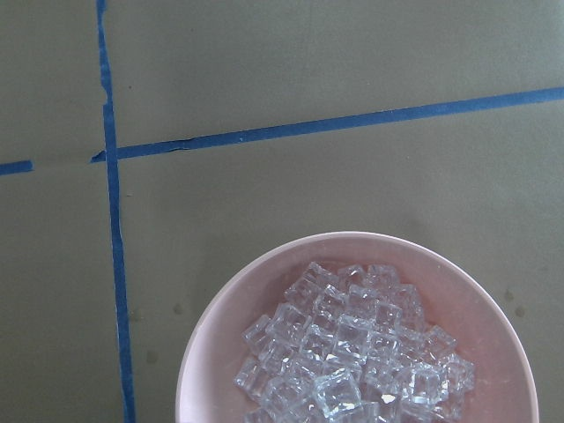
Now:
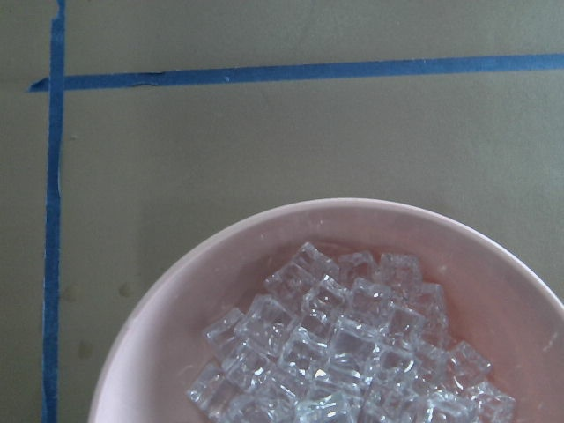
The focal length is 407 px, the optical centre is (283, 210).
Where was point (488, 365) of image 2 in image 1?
[454, 340]
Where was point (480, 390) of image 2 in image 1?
[449, 360]
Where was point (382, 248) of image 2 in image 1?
[368, 261]
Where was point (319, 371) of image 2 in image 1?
[329, 355]
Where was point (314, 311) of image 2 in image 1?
[322, 312]
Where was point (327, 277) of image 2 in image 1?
[329, 286]
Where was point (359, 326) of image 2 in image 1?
[355, 320]
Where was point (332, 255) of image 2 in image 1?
[332, 269]
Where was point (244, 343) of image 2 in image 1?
[273, 339]
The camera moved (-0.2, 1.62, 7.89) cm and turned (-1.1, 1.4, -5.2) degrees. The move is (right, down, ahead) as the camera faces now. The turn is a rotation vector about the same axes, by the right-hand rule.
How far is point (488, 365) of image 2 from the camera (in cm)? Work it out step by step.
In image 1: (454, 340)
Lens distortion: small
With the camera's turn undone = (454, 340) rotated by (1.1, -1.4, 5.2) degrees = (430, 345)
Disparity in x = 430 − 488 = -58 px
Pixels from centre = 430 − 283 = 147 px
Depth = (focal length × move right − pixels from centre × move ahead) ÷ disparity = (407 × (-0.2) − 147 × 7.89) ÷ (-58) = (-81.4 − 1159.83) ÷ (-58) = -1241.23 ÷ (-58) = 21.4 cm
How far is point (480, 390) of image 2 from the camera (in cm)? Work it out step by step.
In image 1: (449, 360)
Lens distortion: small
With the camera's turn undone = (449, 360) rotated by (1.1, -1.4, 5.2) degrees = (423, 364)
Disparity in x = 423 − 480 = -57 px
Pixels from centre = 423 − 283 = 140 px
Depth = (focal length × move right − pixels from centre × move ahead) ÷ disparity = (407 × (-0.2) − 140 × 7.89) ÷ (-57) = (-81.4 − 1104.6) ÷ (-57) = -1186 ÷ (-57) = 20.8 cm
